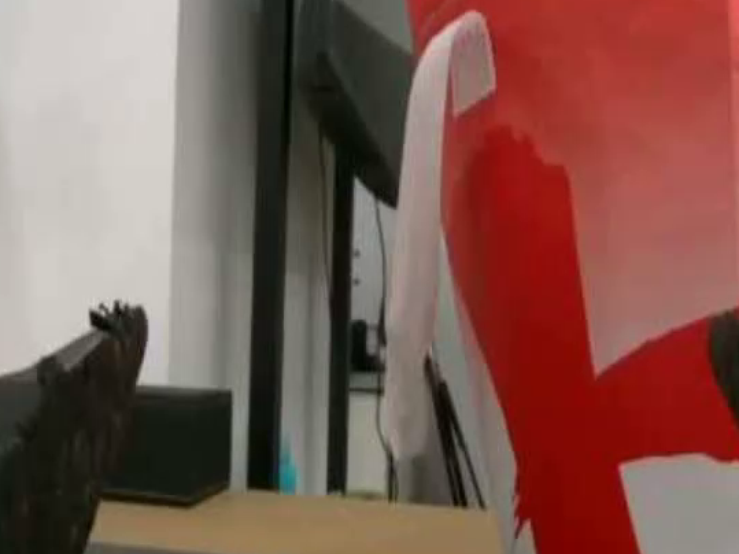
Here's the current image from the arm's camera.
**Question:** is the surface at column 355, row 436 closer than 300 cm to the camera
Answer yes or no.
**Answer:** yes

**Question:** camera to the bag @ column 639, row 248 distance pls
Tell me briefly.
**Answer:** The bag @ column 639, row 248 has a depth from the camera of 19.8 cm.

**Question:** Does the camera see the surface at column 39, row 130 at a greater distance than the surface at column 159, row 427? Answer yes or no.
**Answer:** yes

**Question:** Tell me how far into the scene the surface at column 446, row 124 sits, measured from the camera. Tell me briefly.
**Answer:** The camera sees the surface at column 446, row 124 at a depth of 25.7 cm.

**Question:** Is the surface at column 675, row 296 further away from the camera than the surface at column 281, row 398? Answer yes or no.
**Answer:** no

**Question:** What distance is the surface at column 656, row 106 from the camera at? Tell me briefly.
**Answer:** Measured from the camera, the surface at column 656, row 106 is 20.1 cm away.

